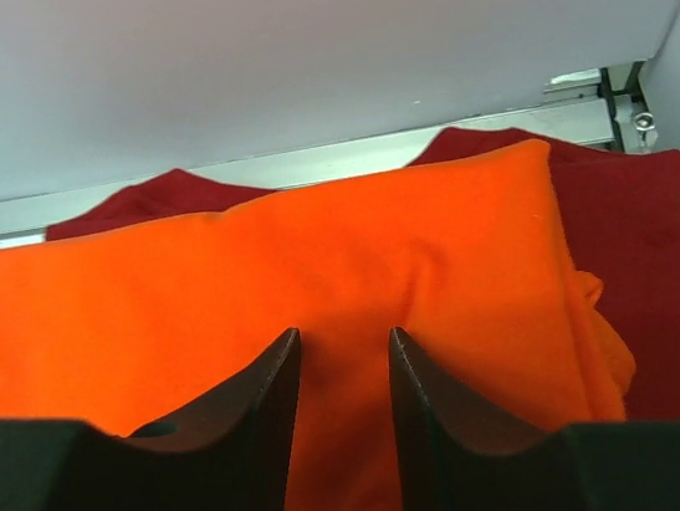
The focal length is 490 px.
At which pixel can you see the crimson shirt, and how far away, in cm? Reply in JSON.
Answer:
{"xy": [660, 259], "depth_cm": 15.6}

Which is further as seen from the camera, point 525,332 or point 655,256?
point 655,256

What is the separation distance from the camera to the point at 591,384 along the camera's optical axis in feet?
0.414

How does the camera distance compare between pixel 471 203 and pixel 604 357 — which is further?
pixel 471 203

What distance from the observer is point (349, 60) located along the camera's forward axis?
0.190 meters

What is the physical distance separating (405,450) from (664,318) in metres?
0.101

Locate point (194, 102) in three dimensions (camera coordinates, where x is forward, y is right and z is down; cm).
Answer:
(20.8, -6.1, -6.4)

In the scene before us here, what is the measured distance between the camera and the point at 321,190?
171 mm

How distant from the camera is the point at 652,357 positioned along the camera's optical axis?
0.478 ft

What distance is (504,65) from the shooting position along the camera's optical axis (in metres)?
0.197

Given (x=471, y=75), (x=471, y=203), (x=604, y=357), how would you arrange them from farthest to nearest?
(x=471, y=75) > (x=471, y=203) > (x=604, y=357)

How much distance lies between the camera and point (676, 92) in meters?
0.178

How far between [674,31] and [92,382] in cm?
24.2

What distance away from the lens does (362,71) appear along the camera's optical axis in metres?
0.197

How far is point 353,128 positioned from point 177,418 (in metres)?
0.177

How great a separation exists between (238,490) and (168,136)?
19.6cm

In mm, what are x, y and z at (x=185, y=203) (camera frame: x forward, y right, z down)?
(227, -71, -24)

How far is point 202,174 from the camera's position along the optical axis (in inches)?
9.81
